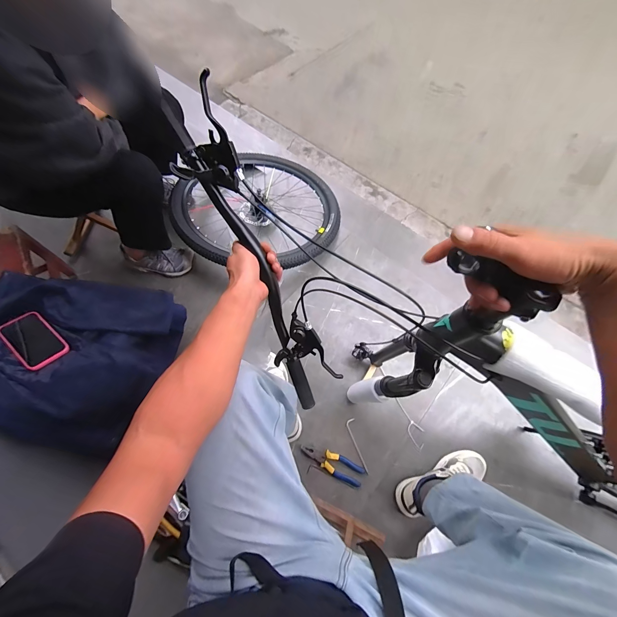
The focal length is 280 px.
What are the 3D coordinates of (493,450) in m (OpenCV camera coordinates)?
(0.549, 0.423, 0.835)

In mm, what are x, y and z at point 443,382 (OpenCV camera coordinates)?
(440, 243, 917)

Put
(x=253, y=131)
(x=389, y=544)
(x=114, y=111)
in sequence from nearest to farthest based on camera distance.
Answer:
(x=114, y=111), (x=389, y=544), (x=253, y=131)

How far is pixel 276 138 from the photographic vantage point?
65.51 inches

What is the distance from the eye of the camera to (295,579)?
15.29 inches

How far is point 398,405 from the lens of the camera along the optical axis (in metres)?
0.886

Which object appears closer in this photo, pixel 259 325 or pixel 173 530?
pixel 259 325

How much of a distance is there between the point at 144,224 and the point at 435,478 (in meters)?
1.075

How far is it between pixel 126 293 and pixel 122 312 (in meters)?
0.051

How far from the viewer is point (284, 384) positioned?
0.724 meters

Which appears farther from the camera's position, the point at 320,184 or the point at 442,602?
the point at 320,184

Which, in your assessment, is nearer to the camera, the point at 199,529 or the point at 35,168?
the point at 199,529

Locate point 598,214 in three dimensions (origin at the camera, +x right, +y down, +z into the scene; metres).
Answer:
(1.534, -0.499, 1.487)

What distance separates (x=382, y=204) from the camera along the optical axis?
1.514 meters

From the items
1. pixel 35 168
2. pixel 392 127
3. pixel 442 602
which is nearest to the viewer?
pixel 442 602

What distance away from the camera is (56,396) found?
2.075 ft

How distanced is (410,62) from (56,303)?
245.0cm

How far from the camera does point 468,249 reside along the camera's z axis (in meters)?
0.273

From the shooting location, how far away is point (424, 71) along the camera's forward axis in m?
1.915

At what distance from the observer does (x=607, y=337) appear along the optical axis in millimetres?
253

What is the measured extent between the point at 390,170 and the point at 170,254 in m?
1.290

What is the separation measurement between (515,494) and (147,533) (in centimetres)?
101.2

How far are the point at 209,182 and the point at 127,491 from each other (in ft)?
1.403
